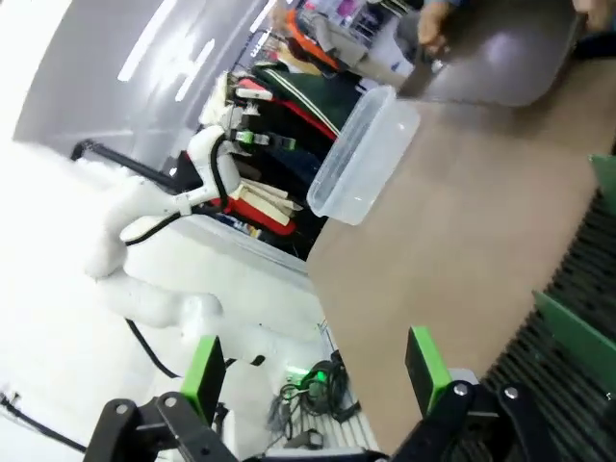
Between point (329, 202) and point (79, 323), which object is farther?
point (79, 323)

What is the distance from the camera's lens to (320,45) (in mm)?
2937

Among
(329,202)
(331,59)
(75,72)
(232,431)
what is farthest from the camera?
(331,59)

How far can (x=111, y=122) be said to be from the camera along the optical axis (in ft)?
9.878

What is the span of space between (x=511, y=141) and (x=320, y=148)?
1563 millimetres

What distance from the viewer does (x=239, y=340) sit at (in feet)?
2.864

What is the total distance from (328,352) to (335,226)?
0.349 meters

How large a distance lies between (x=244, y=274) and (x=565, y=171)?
1.842 meters

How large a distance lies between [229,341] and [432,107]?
753mm

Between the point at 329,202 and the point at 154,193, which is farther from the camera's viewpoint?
the point at 154,193

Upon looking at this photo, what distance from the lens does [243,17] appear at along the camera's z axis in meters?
5.326

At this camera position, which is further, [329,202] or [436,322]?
[329,202]

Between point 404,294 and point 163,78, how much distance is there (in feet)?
14.066

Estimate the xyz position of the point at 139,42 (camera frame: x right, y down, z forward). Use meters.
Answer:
(-1.563, -1.806, 2.569)

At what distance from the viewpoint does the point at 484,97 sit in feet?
1.269

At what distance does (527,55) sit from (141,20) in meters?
3.110

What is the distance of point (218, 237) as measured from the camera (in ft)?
7.002

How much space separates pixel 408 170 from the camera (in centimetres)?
67.5

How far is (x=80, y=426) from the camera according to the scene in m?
2.160

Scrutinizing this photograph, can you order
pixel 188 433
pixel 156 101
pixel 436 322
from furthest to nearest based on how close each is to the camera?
pixel 156 101 > pixel 436 322 > pixel 188 433

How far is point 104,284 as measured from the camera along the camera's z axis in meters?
0.771

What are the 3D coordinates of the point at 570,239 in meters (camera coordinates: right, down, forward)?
(0.258, 0.001, 0.273)

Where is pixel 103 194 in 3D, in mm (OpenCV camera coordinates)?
(-541, -115, 800)
